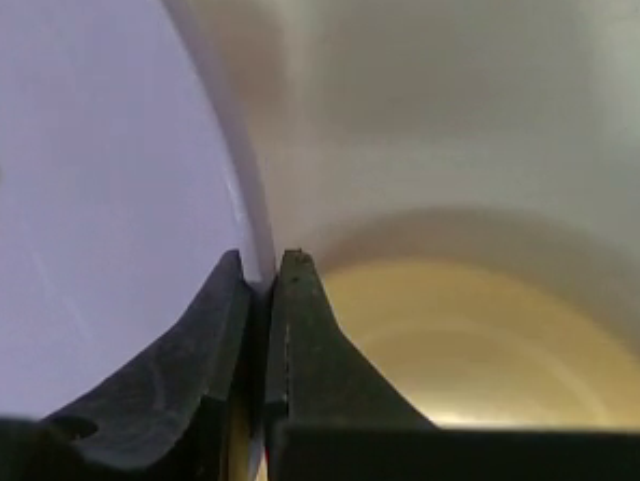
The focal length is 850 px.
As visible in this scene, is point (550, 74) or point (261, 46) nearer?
point (550, 74)

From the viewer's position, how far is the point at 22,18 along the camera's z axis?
15.3 centimetres

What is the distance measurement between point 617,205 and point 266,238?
193 mm

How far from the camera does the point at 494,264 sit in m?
0.318

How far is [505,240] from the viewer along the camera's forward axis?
1.031 feet

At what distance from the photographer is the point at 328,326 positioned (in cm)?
10.6

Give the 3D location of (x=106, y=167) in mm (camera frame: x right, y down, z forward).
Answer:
(-41, -14, 160)

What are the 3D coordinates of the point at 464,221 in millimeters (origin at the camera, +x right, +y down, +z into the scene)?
(54, -8, 320)

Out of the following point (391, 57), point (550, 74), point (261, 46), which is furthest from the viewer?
point (261, 46)

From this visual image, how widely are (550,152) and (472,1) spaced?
6.1 centimetres

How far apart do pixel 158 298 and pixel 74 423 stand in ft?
0.299

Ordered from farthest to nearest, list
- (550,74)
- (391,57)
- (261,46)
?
(261,46)
(391,57)
(550,74)

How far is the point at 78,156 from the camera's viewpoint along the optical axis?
162mm

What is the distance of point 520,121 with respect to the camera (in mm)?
303

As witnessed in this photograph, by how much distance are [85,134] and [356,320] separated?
0.201 meters

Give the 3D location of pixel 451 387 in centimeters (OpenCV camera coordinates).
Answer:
(5.1, 5.6, 33.5)

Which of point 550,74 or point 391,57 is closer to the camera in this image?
point 550,74

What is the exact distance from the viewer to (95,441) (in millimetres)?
70

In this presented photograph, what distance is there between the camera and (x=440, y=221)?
32.3 cm

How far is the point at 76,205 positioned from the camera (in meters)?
0.168

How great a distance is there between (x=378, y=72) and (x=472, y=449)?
11.72 inches

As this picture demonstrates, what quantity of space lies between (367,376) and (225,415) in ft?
0.058
